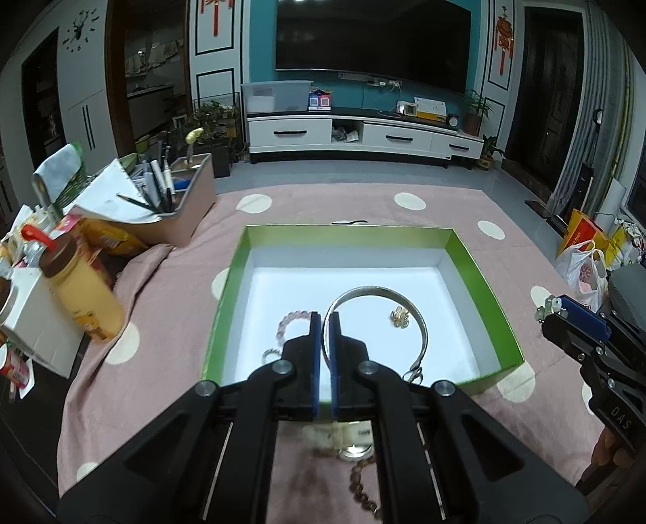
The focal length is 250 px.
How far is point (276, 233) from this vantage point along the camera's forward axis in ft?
0.980

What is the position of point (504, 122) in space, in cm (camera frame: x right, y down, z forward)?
(199.0, -145.4, 187.2)

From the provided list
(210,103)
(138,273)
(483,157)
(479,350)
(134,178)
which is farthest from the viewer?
(483,157)

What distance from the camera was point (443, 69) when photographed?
150.3 centimetres

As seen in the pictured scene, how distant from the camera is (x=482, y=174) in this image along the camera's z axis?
1.989 m

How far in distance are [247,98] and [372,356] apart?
1756 mm

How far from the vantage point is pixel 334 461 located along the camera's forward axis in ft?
0.533

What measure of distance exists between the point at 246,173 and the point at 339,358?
1.741 metres

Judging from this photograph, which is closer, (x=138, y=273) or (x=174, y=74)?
(x=138, y=273)

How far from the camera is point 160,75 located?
2338 mm

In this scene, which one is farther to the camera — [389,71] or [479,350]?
[389,71]

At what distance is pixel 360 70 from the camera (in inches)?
60.49

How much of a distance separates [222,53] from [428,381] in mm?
2203

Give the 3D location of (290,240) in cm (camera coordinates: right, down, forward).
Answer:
(-4.0, -1.9, 30.6)

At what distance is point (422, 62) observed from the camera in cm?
147.8

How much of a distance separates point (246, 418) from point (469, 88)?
8.789ft

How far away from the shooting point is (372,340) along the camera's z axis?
260 mm
